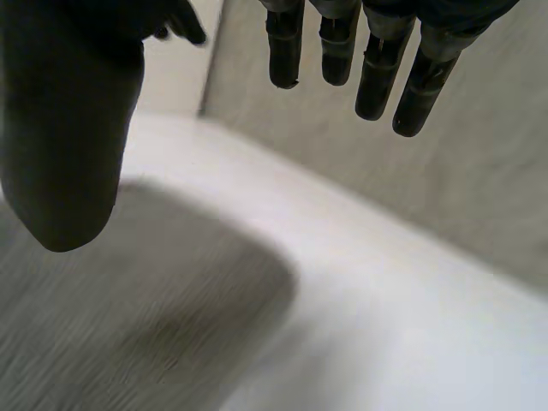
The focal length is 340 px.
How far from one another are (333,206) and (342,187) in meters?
0.11

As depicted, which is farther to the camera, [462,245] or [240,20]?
[240,20]

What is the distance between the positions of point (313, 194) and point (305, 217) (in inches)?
3.88

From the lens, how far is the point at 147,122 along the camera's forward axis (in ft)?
2.31

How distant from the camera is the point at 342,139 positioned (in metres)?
0.66

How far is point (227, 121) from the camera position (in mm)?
849

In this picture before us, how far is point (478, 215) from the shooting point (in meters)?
0.53

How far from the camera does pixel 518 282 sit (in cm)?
50.9

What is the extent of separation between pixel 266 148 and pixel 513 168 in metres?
0.47

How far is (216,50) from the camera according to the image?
840 millimetres

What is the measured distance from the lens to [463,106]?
1.724 ft

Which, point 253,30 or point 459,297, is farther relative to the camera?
point 253,30

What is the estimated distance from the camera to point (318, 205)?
56.7cm

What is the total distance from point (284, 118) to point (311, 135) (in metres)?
0.08

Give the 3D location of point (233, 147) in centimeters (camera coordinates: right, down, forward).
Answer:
(-8.0, -11.8, 72.3)

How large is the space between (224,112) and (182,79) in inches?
4.95

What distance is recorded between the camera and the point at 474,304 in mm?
435

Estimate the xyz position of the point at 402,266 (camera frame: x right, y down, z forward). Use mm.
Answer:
(180, 88, 464)

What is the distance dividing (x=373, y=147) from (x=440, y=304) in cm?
30.9

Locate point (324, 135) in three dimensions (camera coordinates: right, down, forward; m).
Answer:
(0.109, -0.135, 0.683)

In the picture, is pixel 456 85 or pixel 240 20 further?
pixel 240 20
